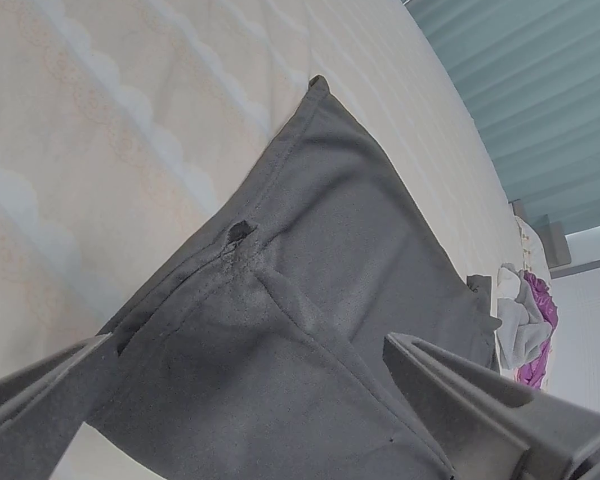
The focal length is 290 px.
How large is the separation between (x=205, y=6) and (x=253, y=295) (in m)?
0.227

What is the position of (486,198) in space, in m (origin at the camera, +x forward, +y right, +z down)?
(0.810, 0.561, -0.109)

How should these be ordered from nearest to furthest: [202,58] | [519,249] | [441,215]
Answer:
[202,58] → [441,215] → [519,249]

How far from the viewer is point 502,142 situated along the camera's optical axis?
1382 millimetres

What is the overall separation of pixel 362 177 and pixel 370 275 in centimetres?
9.3

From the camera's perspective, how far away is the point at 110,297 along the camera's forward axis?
11.2 cm

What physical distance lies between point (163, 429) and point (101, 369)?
0.188 ft

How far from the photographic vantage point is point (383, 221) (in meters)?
0.293

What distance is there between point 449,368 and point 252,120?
0.184 meters

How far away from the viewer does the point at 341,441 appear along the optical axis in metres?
0.192

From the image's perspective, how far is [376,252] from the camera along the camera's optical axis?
0.271 m

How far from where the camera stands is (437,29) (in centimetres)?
114.6

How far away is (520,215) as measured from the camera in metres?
1.599

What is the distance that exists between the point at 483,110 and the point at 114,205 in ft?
5.610

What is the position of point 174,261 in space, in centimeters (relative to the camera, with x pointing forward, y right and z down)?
(13.7, -6.2, 1.2)

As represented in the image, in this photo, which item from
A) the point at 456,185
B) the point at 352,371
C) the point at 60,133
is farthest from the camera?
the point at 456,185

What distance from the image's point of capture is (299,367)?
0.583 ft

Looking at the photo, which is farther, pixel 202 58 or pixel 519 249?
pixel 519 249

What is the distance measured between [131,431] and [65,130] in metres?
0.142

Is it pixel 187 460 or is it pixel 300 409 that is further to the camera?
pixel 300 409

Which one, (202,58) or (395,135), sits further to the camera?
(395,135)

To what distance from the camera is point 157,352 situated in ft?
0.398

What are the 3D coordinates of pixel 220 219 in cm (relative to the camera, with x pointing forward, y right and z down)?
(16.0, -4.4, -1.1)
